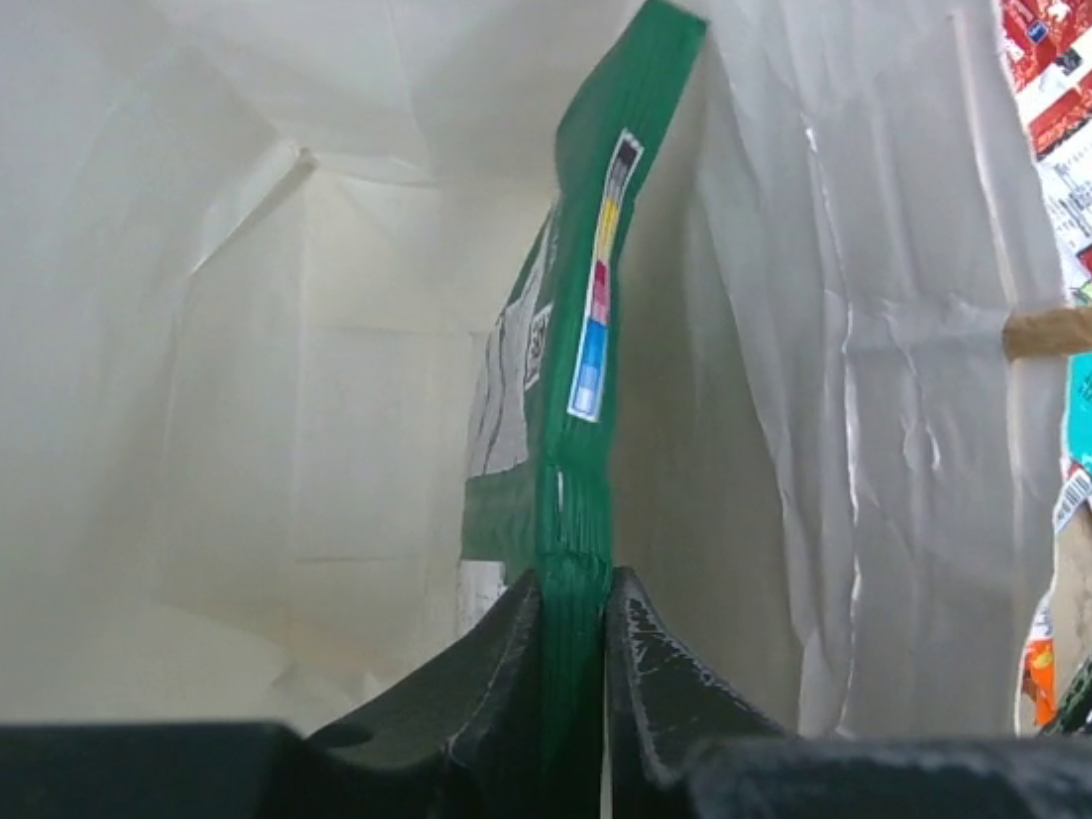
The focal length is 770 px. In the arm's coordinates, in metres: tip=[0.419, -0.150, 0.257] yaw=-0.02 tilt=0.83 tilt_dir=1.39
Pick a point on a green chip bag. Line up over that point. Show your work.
Green chip bag: at (591, 350)
Where the gripper would land: (577, 584)
Gap right in the image ≈ 0.001 m
Gap up in the image ≈ 0.044 m
Image right, in the arm's axes = (cos(yaw), sin(yaw)) = (cos(-0.02), sin(-0.02)) = (1.000, -0.020)
Image up, in the arm's axes = (-sin(yaw), cos(yaw)) = (0.020, 1.000)
Move = gap right × image right + gap up × image up = 0.001 × (1.000, -0.020) + 0.044 × (0.020, 1.000) = (0.002, 0.044) m
New position = tip + move = (0.419, -0.150) + (0.002, 0.044) = (0.421, -0.106) m
Length of the move = √(0.002² + 0.044²) = 0.044 m
Lined up before the move (within 0.02 m)? 0.044 ≥ 0.02, so no
